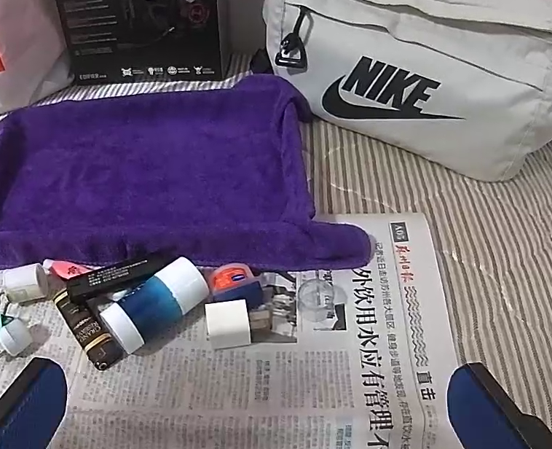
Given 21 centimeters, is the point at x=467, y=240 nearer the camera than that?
Nope.
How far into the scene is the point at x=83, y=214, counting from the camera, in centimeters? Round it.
Estimated at 39 centimeters.
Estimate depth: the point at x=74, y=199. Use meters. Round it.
It's about 0.41 meters away.
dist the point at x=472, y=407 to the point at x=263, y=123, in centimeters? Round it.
Straight line: 41 centimeters.
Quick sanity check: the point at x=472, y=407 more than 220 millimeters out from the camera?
Nope.
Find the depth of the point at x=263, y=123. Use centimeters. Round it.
It's about 47 centimeters away.
